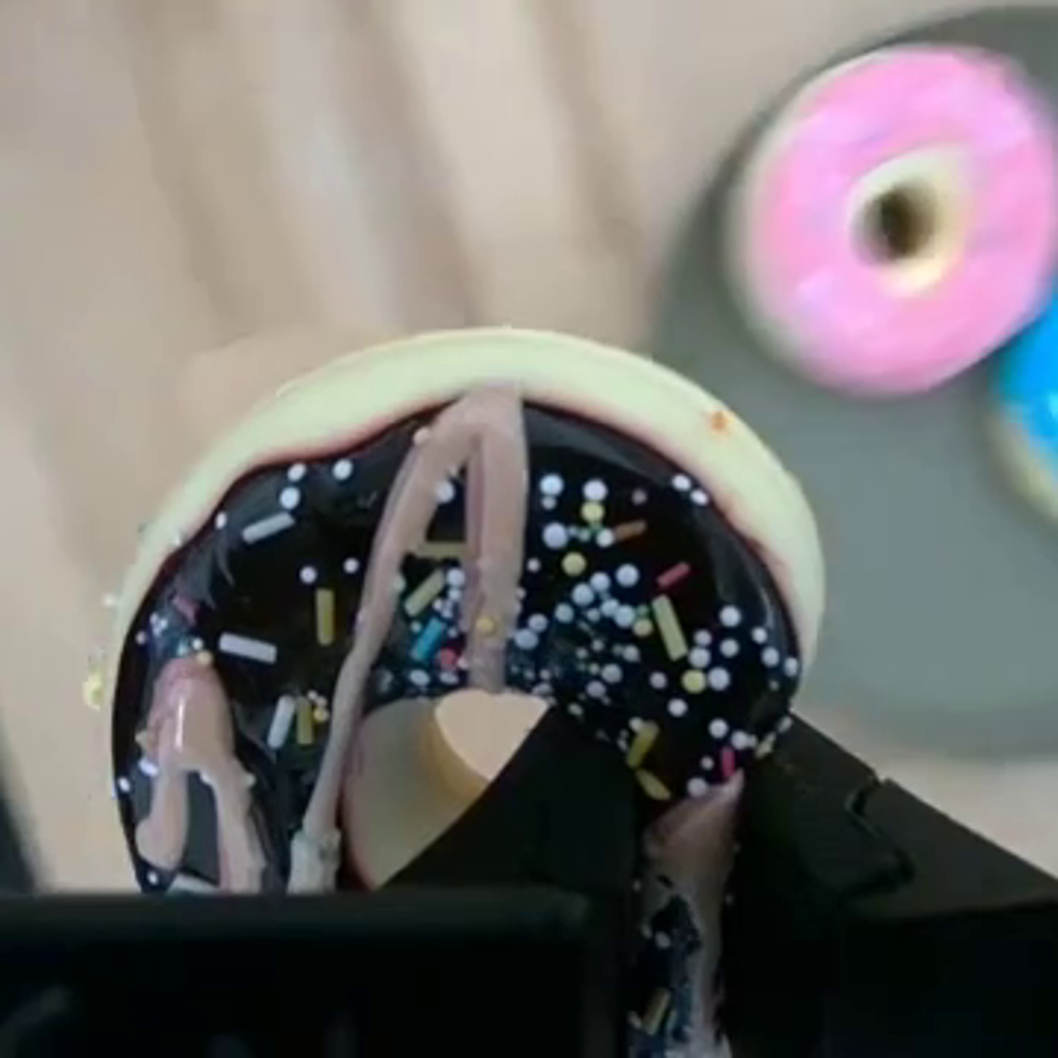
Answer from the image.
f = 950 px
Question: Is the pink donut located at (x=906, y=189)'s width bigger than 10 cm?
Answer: No

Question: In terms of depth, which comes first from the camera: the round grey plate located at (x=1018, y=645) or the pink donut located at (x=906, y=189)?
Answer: pink donut

